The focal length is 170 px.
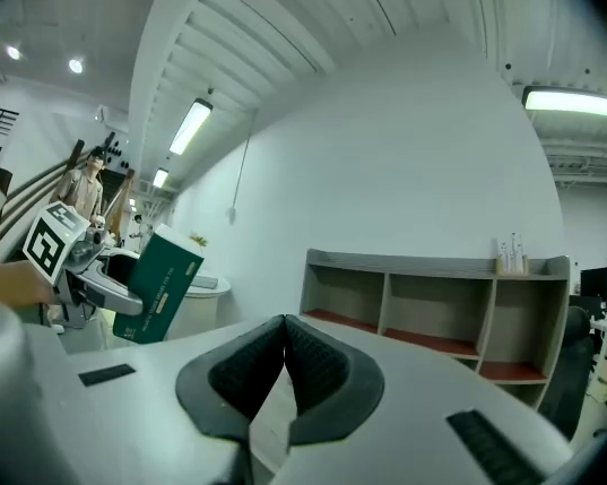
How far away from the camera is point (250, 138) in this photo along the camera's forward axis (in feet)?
5.361

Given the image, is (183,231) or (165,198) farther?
(165,198)

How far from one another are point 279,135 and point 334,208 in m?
0.923

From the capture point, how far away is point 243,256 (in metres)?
1.281

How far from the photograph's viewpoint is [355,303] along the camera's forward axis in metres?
0.692

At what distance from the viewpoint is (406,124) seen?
0.653 m

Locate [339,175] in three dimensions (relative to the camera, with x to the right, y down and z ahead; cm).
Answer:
(19.3, -34.7, 85.3)

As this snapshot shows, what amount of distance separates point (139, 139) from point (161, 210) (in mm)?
3079

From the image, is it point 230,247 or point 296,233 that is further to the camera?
point 230,247

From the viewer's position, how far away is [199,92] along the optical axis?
4.495 feet

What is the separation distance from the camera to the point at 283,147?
3.989ft

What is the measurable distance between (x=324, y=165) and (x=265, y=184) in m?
0.546

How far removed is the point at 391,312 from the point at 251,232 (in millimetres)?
1048

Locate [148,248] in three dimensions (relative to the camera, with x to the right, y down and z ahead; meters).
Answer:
(-0.189, 0.009, 0.162)

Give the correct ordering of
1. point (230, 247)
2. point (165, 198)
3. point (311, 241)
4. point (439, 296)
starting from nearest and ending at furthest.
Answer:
point (439, 296) → point (311, 241) → point (230, 247) → point (165, 198)

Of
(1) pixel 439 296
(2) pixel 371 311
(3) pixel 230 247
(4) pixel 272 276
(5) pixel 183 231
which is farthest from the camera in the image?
(5) pixel 183 231

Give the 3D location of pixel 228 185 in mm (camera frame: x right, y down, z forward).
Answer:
(-822, -628, 1723)

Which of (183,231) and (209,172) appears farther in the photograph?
(183,231)

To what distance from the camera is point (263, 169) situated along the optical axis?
1.324 m

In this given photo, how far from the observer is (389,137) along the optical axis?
0.704 m

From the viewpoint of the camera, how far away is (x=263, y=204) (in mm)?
1229

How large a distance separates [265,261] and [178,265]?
3.070ft

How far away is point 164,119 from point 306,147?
2480mm
